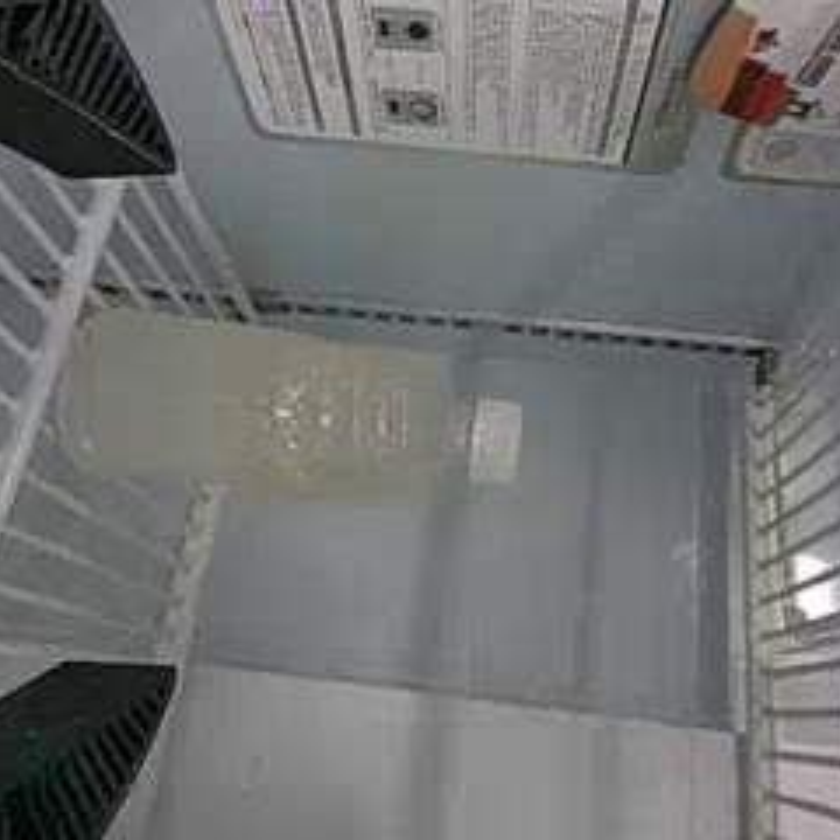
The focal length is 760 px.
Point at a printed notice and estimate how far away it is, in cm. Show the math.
Pixel: (463, 82)
Edges: (243, 82), (649, 82)
Size in the image = 649 − 243 = 406 px
Physical size ≈ 14.1 cm
Distance from the camera = focal length × physical size ÷ size in the image = 760 × 14.1 ÷ 406 = 26.4 cm
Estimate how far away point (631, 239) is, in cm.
32.6
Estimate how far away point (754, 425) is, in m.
0.392
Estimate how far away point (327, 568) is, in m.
0.396
